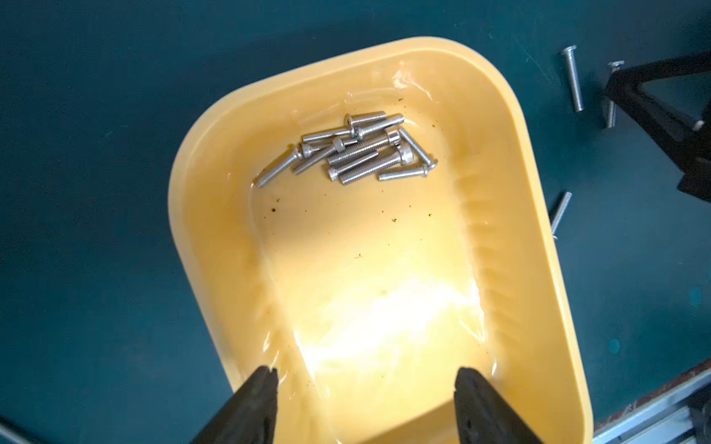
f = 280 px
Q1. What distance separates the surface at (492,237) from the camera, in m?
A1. 0.176 m

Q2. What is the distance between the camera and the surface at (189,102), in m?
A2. 0.173 m

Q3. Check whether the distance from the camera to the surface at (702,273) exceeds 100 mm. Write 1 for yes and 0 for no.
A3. 1

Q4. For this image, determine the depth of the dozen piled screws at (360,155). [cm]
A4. 18.3 cm

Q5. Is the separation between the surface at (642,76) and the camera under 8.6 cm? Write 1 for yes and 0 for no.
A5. 0

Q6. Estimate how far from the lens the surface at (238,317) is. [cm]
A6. 14.3 cm

